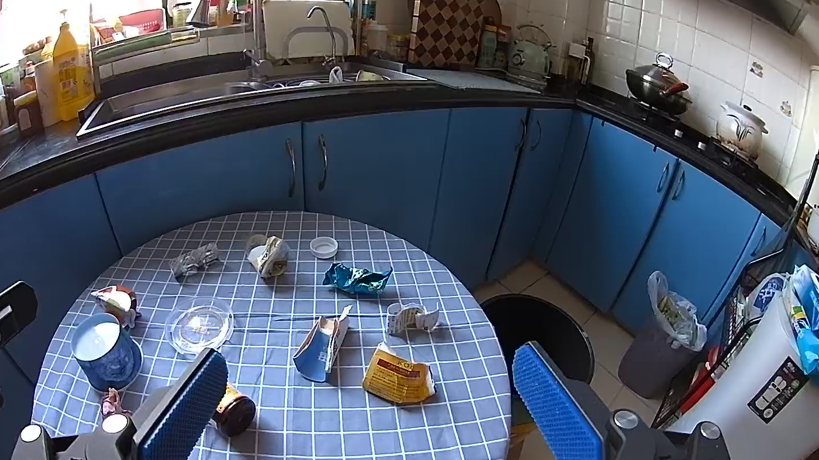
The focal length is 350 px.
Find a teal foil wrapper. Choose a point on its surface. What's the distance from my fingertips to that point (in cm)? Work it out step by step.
Where the fingertips would meet: at (372, 345), depth ≈ 12.9 cm
Teal foil wrapper: at (346, 278), depth ≈ 44.2 cm
Ahead = object depth - fingertip depth = 44.2 - 12.9 = 31.3 cm
Right of the fingertips ≈ -3.0 cm
Down from the fingertips ≈ 0.1 cm
Distance = √(ahead² + right² + down²) = √(31.3² + (-3.0)² + 0.1²) = 31.4 cm
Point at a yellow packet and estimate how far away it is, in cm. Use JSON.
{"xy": [400, 381], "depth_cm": 31.8}
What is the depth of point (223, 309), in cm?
40.8
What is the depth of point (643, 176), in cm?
94.6
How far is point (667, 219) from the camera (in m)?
0.907
